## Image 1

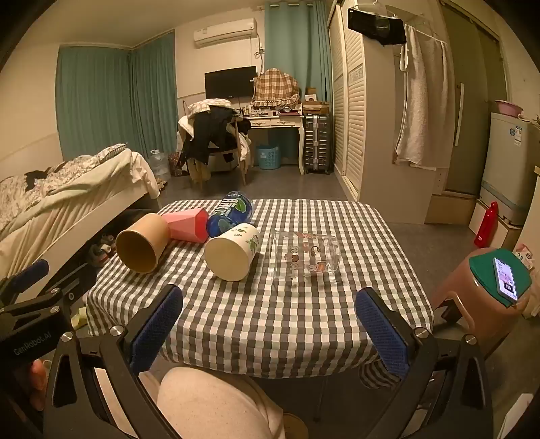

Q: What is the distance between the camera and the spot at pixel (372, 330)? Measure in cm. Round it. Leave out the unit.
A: 8
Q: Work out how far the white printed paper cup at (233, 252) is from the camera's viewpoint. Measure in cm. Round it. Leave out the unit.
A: 28
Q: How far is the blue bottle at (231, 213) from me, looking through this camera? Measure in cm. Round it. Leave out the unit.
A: 37
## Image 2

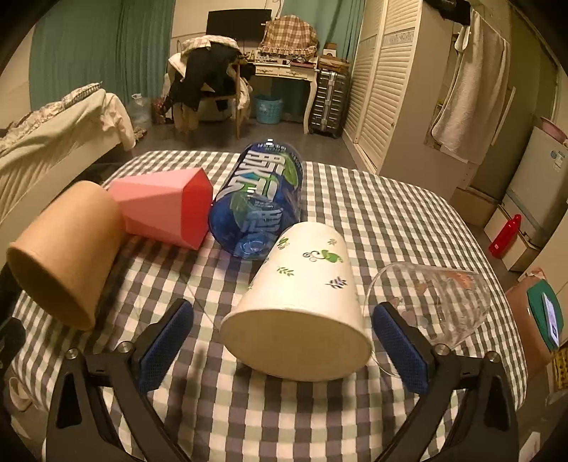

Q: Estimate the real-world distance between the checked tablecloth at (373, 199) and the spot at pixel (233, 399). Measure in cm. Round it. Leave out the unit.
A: 28
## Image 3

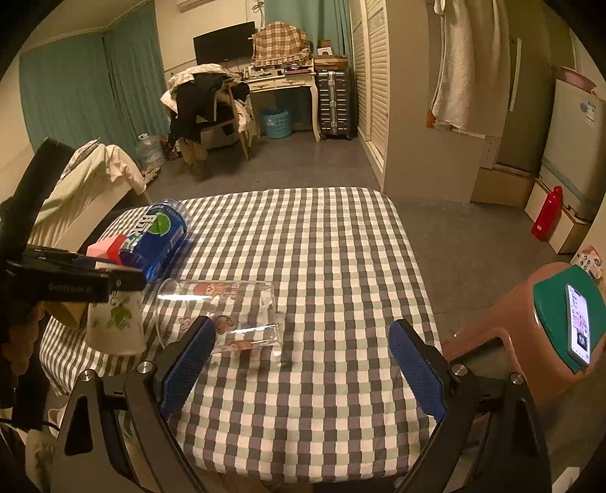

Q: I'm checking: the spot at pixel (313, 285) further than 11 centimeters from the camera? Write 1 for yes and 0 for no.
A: 1
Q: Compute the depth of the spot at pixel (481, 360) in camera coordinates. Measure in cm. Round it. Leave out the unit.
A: 54
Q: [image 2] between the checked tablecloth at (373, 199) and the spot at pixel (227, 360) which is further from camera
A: checked tablecloth at (373, 199)
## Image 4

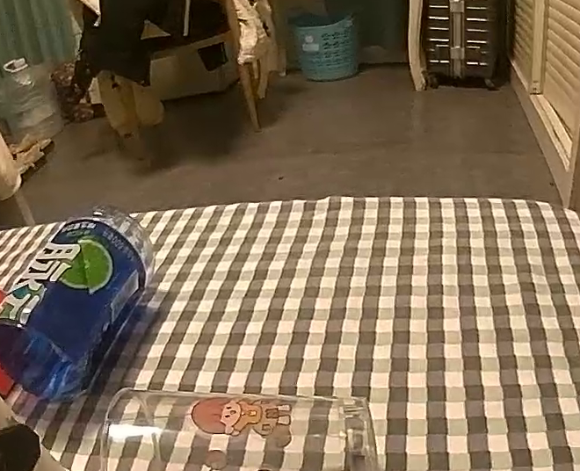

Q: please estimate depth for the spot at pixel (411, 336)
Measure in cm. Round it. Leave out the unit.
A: 29
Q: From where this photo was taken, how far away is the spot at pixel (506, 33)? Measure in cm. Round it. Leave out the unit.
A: 220
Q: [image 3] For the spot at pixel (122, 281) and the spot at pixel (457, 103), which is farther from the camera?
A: spot at pixel (457, 103)
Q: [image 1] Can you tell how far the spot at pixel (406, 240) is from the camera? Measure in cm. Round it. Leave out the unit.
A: 121
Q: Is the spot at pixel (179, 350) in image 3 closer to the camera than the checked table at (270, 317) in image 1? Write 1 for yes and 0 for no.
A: 1
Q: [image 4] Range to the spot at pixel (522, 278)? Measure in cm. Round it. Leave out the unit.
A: 31
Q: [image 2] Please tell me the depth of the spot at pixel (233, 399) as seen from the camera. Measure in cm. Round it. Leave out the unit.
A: 10
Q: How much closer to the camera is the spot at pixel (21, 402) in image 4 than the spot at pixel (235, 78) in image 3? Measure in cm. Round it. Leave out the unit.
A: 115
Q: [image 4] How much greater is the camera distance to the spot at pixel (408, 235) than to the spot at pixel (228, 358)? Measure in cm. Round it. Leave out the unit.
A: 7
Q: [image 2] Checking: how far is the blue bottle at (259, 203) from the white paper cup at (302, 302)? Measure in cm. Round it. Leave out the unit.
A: 8
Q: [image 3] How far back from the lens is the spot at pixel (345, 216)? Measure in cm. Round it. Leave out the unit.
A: 33
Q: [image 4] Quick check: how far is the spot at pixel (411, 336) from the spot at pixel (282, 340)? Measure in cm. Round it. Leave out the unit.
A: 7
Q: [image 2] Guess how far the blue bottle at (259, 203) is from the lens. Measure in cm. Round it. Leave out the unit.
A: 14
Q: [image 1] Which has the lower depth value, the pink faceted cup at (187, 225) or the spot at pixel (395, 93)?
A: pink faceted cup at (187, 225)
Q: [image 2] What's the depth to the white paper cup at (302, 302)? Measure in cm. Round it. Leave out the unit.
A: 8
